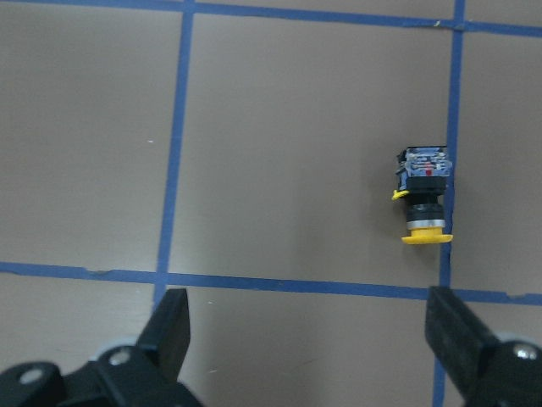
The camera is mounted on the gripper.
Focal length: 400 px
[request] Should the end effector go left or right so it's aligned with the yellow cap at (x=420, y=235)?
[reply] Right.
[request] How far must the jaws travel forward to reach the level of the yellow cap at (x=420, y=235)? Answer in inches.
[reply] Approximately 6.2 inches.
